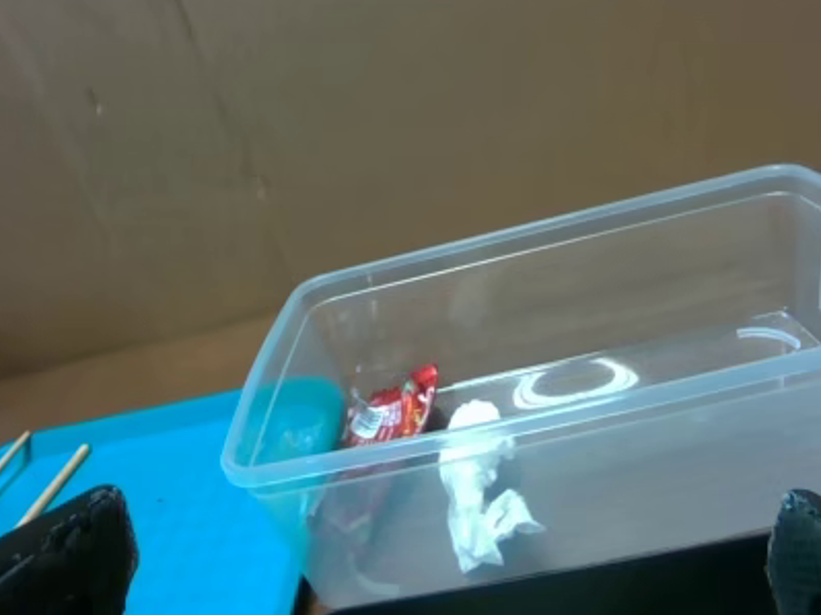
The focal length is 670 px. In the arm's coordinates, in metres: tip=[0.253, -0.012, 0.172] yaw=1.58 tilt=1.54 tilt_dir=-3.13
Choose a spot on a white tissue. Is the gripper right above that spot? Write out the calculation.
White tissue: pixel (484, 525)
Going straight down, the gripper lands: below the picture
Gap right in the picture: about -0.024 m
Gap up in the picture: about 0.142 m
Picture right, in the arm's axes = (cos(yaw), sin(yaw)) = (cos(1.58), sin(1.58)) = (-0.009, 1.000)
Picture up, in the arm's axes = (-sin(yaw), cos(yaw)) = (-1.000, -0.009)
Move = gap right * picture right + gap up * picture up = -0.024 * (-0.009, 1.000) + 0.142 * (-1.000, -0.009) = (-0.142, -0.025) m
Target = tip + move = (0.253, -0.012) + (-0.142, -0.025) = (0.111, -0.037) m
Length of the move = sqrt((-0.142)^2 + (-0.025)^2) = 0.144 m
Lined up (within 0.02 m)? 0.144 >= 0.02, so no
